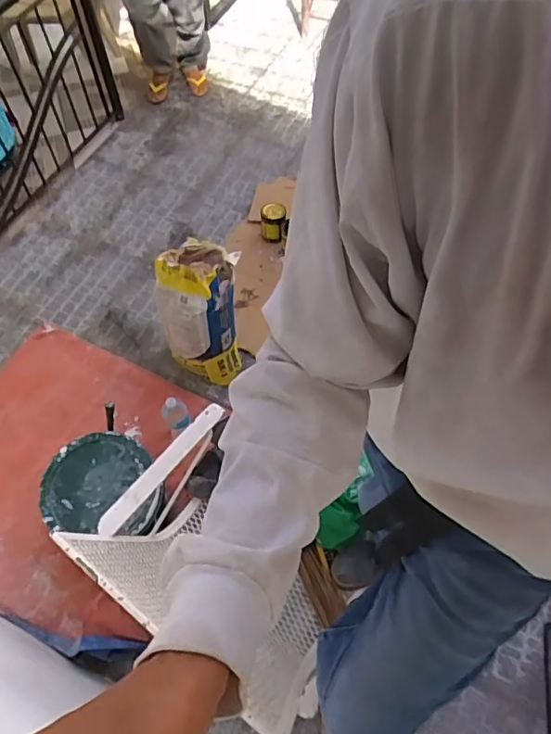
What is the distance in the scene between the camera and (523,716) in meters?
1.421

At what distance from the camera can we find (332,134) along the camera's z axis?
25.8 cm

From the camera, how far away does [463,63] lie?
194 millimetres

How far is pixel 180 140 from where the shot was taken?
8.468 ft

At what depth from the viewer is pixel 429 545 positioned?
62.2cm

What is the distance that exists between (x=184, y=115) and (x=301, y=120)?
1.877 ft

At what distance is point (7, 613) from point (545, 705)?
1.474 meters

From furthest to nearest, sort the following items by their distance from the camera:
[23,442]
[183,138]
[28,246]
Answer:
[183,138] > [28,246] > [23,442]

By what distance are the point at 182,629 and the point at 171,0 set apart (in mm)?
2834

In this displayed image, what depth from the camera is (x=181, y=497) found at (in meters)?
1.373

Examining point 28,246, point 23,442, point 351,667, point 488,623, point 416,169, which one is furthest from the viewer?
point 28,246

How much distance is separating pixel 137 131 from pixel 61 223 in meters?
0.646

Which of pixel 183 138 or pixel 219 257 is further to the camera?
pixel 183 138

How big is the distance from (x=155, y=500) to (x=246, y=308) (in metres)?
0.939

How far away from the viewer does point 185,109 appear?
2.672 meters

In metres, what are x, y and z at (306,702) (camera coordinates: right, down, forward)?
(0.055, 0.600, 0.968)

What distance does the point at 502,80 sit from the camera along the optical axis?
192 mm

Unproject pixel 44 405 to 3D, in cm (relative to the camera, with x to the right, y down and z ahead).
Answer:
(-81.4, 13.5, 190.8)

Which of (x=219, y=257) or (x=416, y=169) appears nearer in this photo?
(x=416, y=169)

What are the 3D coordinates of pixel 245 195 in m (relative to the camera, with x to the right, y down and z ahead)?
(-0.134, -0.763, 2.405)

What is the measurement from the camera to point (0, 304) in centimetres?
212.9

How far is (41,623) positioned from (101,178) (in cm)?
182.0

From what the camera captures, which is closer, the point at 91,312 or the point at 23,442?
the point at 23,442
